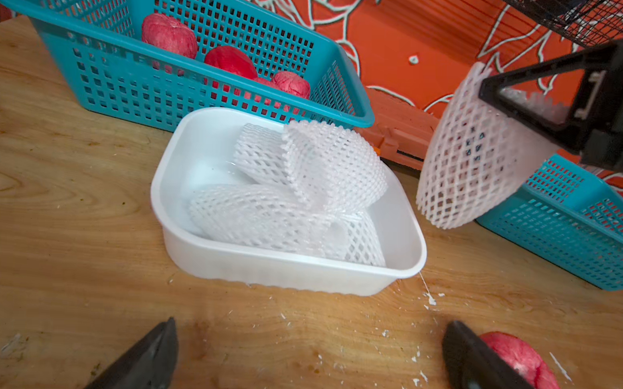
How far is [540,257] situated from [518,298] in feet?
0.500

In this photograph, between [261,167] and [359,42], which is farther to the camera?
[359,42]

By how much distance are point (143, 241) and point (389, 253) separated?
232 mm

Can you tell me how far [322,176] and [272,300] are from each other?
11.6cm

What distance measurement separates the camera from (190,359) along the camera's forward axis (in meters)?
0.188

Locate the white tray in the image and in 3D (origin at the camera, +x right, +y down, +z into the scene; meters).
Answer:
(297,270), at (-0.010, 0.054, 0.208)

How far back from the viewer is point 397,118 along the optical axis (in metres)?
0.472

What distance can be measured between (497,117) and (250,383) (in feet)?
0.866

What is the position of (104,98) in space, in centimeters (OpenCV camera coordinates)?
(-21.3, -9.3, 27.3)

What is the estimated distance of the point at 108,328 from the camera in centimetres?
18.1

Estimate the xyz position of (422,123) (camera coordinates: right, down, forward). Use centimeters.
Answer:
(21.0, -12.7, 50.4)

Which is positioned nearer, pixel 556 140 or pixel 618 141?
pixel 618 141

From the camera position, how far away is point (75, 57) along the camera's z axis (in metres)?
0.235

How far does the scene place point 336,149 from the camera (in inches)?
8.02

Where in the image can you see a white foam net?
[467, 158]

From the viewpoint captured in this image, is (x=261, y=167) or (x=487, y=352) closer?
(x=487, y=352)

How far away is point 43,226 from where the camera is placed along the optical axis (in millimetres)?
205

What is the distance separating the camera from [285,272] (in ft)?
0.693

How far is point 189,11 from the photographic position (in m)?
0.397
